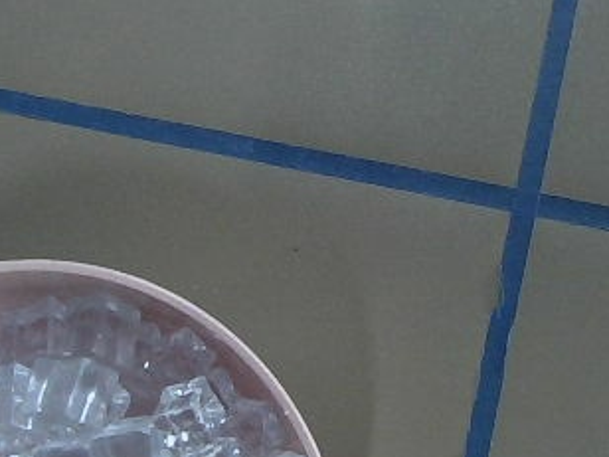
How far is the point at (511, 186) from where the picture was taken? -> Around 378 millimeters
depth of the point at (167, 64) -> Around 396 millimeters
Depth-wise, the point at (18, 60) or the point at (95, 315): which comes first? -> The point at (95, 315)
How far off is the point at (161, 88) from whoever took this picture? -> Around 395 millimeters
